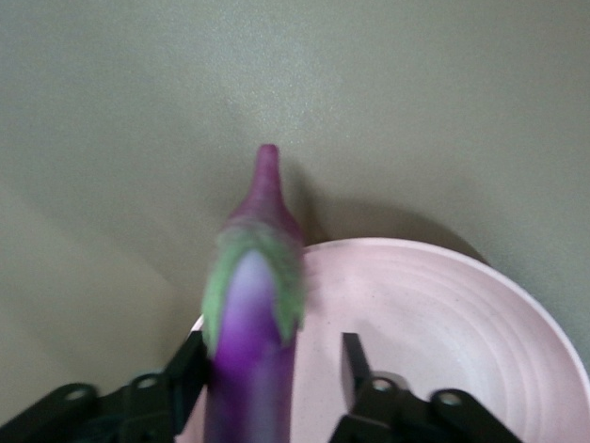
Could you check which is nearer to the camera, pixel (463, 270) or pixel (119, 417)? Pixel (119, 417) is closer to the camera.
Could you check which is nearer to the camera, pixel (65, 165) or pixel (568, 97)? Pixel (568, 97) is closer to the camera.
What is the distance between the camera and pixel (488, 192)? Around 17.0 cm.
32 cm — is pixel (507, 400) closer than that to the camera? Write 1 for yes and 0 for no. 1
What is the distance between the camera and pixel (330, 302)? Around 18.0 cm.
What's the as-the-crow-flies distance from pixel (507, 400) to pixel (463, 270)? Roughly 7.7 cm in a straight line.
